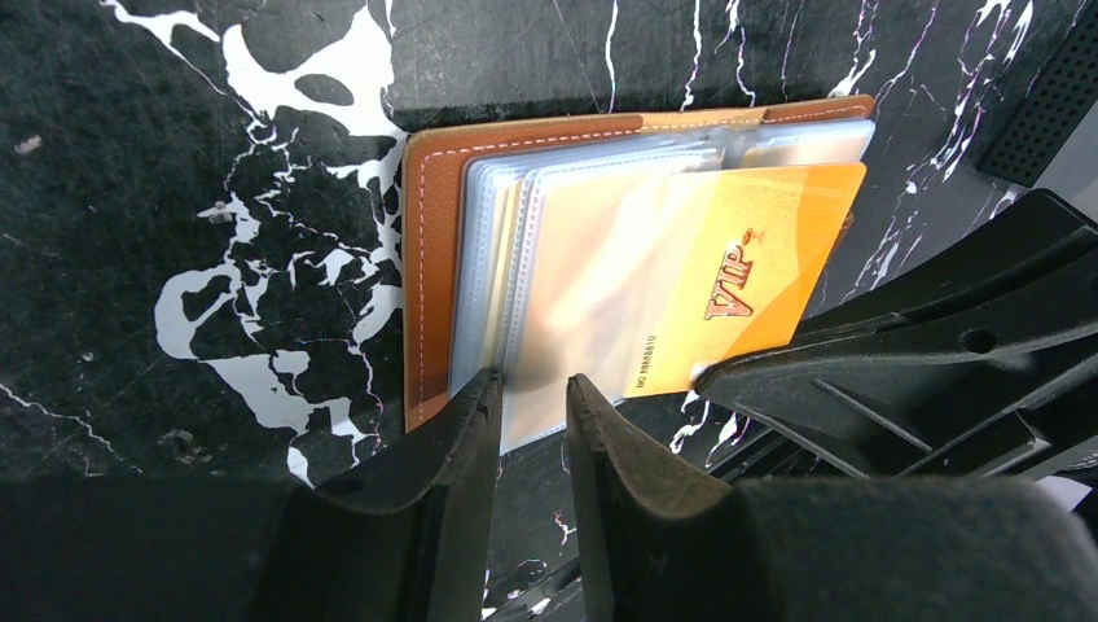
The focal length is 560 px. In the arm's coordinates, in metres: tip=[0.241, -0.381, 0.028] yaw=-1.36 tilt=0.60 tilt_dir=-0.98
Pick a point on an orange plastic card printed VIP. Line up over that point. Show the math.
Orange plastic card printed VIP: at (738, 272)
Spot straight below the gripper: (526, 379)
Offset right in the image ≈ 0.064 m
Offset up in the image ≈ 0.018 m
Image right, in the arm's axes = (cos(yaw), sin(yaw)) = (cos(-1.36), sin(-1.36)) = (0.209, -0.978)
Image up, in the arm's axes = (-sin(yaw), cos(yaw)) = (0.978, 0.209)
Move = offset right × image right + offset up × image up = 0.064 × (0.209, -0.978) + 0.018 × (0.978, 0.209) = (0.031, -0.059) m
Goal = tip + move = (0.241, -0.381) + (0.031, -0.059) = (0.272, -0.440) m
Length of the move = √(0.031² + (-0.059)²) = 0.067 m
Lined up before moving (within 0.02 m)? 0.067 ≥ 0.02, so no
